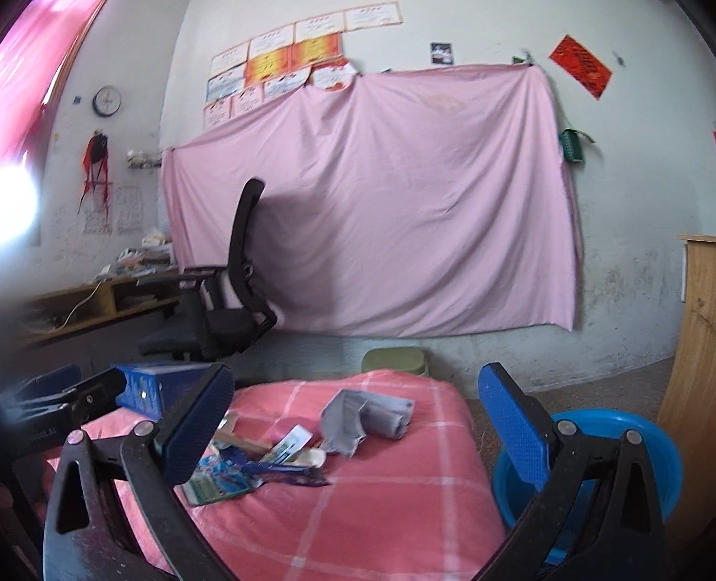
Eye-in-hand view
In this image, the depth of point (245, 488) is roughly 7.7 in.
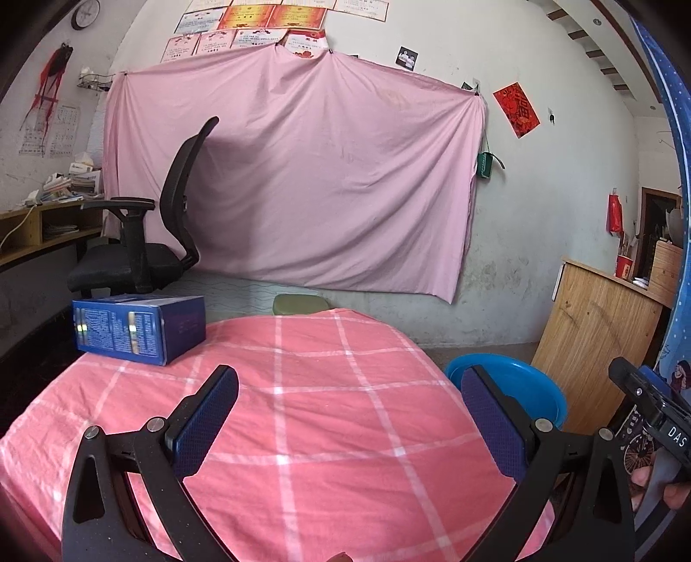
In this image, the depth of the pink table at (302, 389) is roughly 11.0 in.
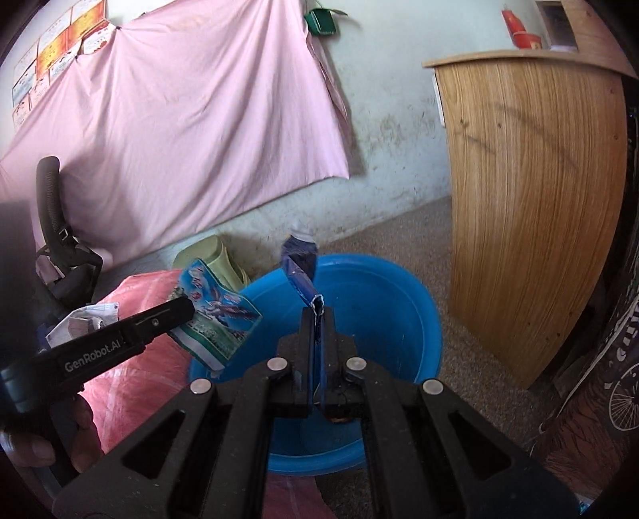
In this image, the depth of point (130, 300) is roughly 11.4 in.
